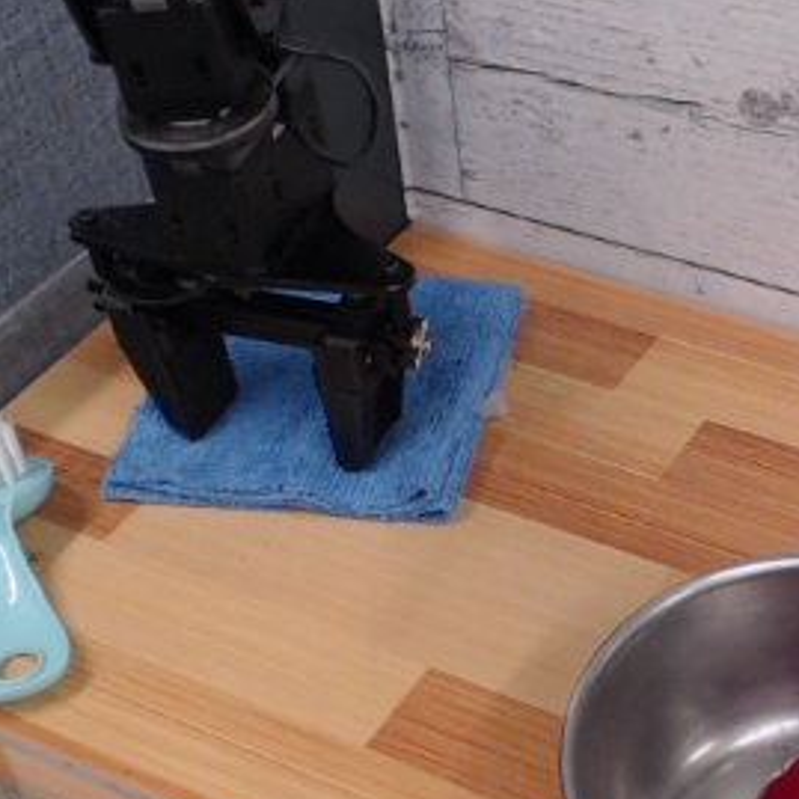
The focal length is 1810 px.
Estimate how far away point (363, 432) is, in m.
0.507
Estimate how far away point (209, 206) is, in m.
0.465
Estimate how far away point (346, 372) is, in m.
0.490
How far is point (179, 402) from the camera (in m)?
0.525
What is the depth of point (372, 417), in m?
0.503
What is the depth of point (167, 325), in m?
0.507
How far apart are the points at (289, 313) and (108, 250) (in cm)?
5.2
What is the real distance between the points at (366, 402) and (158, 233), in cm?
7.3
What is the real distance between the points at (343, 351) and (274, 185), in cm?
4.6
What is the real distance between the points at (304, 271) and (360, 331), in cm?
2.1
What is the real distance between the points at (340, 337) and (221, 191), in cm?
4.9
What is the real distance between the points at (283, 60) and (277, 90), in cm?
1.1
